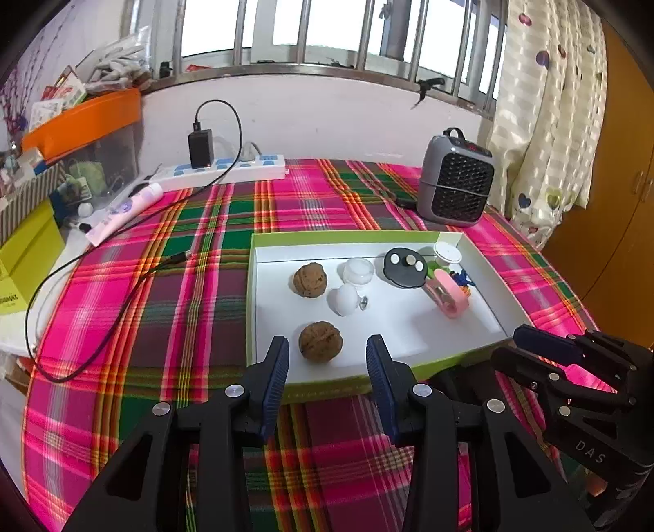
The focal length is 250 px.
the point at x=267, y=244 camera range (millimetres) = 232
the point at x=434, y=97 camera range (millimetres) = 479
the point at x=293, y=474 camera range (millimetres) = 117
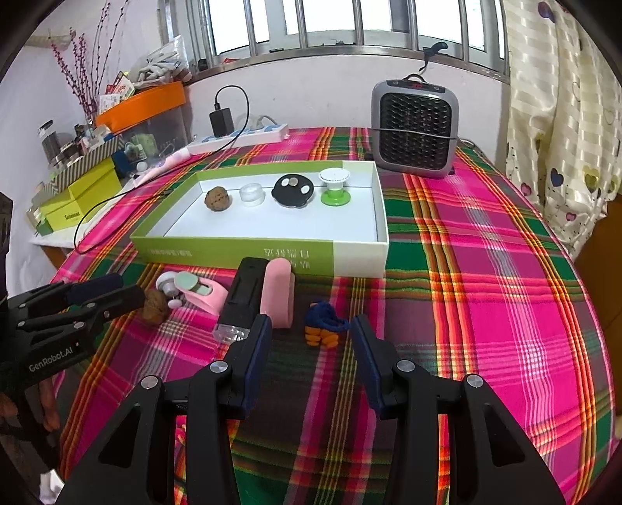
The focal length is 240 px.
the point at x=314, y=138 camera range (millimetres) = 451
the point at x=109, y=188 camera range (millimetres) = 403
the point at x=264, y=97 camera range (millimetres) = 528
